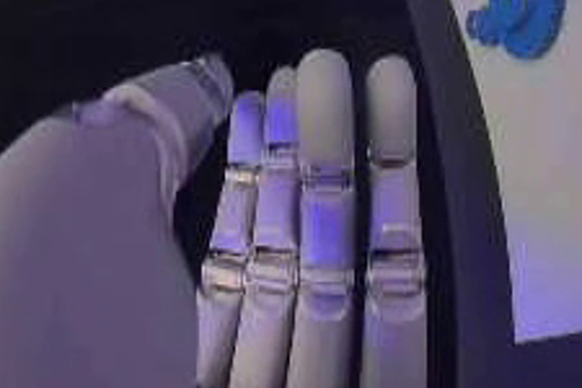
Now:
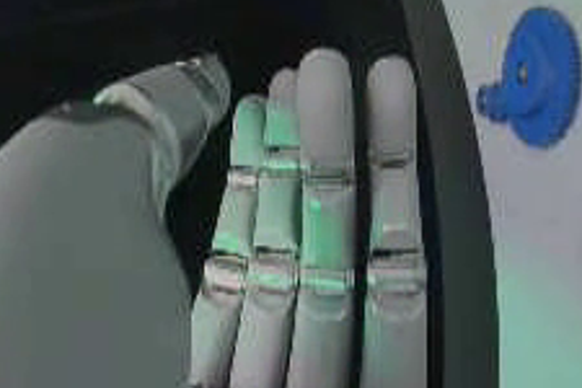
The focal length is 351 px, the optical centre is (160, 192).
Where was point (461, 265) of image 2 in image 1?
[466, 204]
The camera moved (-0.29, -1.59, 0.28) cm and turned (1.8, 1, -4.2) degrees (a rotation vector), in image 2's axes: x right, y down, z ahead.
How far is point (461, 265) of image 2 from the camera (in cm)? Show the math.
In image 1: (466, 204)
Lens distortion: too large to triangulate
Depth ≈ 23.9 cm
